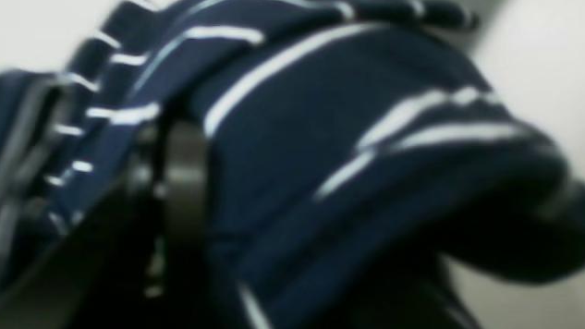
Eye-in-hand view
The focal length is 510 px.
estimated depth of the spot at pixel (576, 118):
9 inches
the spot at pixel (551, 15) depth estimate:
9 inches
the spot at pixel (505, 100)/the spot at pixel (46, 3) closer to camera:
the spot at pixel (505, 100)
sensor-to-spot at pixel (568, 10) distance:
9 inches
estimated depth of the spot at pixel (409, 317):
3 inches
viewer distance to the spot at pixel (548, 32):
9 inches
